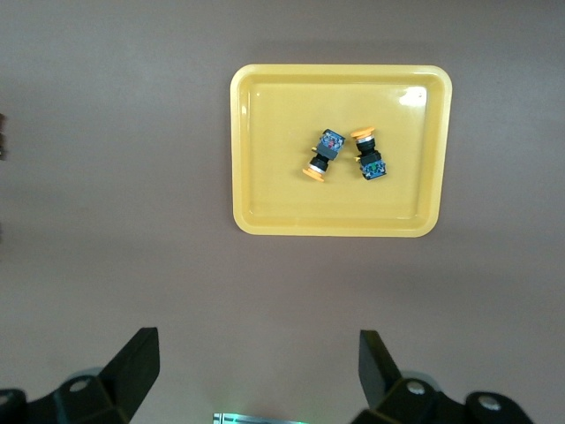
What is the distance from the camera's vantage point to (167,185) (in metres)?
0.58

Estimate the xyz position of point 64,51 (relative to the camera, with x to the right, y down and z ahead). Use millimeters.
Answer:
(-353, -259, 541)

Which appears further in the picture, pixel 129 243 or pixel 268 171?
pixel 129 243

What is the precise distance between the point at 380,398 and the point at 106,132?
59.4 centimetres

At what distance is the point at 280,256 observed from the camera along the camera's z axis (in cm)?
60.4

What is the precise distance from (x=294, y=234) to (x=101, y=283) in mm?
373

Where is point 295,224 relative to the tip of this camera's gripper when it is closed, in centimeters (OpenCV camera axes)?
(2.8, -4.1, 41.2)

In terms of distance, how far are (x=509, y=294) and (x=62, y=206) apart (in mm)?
809

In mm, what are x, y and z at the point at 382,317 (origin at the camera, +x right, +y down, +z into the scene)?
(178, 190, 621)

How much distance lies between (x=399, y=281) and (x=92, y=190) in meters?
0.56

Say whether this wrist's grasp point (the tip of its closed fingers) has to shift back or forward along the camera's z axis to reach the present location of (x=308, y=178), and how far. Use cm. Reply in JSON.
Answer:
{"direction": "forward", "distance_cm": 40.9}

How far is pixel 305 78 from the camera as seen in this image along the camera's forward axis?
525 mm

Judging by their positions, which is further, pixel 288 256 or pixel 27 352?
pixel 27 352

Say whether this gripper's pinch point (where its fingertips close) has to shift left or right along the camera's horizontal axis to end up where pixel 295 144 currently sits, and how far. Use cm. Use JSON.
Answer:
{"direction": "right", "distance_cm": 2.8}

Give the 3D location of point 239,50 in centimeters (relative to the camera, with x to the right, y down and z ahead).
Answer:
(-7.1, -25.4, 53.2)

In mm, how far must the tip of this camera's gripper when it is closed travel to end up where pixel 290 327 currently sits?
494

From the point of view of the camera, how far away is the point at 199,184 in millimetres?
581

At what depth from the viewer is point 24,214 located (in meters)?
0.60

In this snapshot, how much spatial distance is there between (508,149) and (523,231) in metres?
0.14

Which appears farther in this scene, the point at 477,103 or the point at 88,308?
the point at 88,308

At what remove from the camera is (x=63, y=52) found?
1.777 ft

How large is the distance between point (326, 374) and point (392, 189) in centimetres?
37.1

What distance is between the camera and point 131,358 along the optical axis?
124 millimetres

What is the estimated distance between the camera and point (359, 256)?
598mm

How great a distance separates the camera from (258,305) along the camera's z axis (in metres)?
0.63
